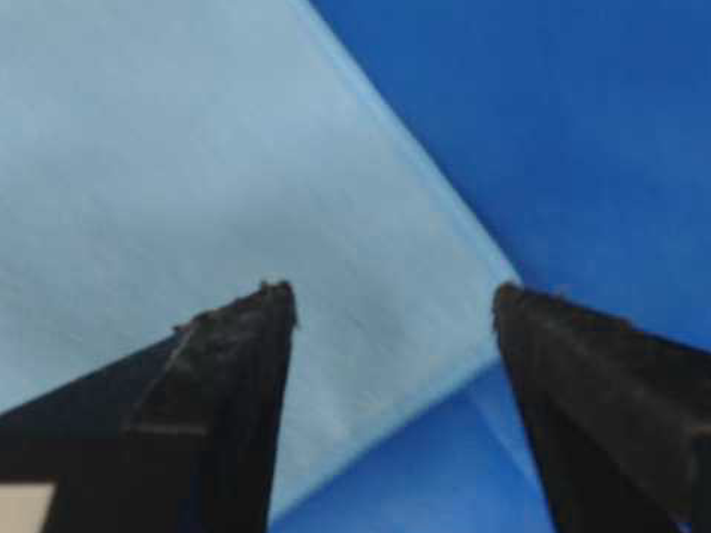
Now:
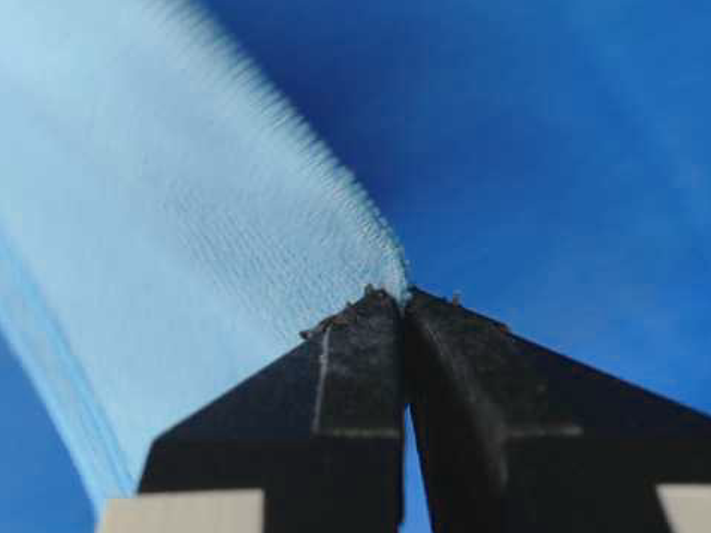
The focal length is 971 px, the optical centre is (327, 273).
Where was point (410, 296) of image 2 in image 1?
on the gripper
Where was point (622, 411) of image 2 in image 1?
on the gripper
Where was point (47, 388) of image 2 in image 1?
out of view
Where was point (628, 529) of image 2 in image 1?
on the gripper
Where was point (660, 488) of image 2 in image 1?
on the gripper
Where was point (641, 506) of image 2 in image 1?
on the gripper
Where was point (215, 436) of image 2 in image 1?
on the gripper
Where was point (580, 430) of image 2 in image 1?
on the gripper
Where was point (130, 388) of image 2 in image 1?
out of view
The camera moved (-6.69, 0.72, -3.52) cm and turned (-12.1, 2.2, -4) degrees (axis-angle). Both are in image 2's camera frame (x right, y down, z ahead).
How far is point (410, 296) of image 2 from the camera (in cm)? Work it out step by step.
In image 1: it moves with the camera, so can't triangulate
Depth by eye ≈ 14.3 cm
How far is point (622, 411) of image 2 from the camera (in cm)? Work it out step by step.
In image 1: it moves with the camera, so can't triangulate
Depth by eye ≈ 9.5 cm
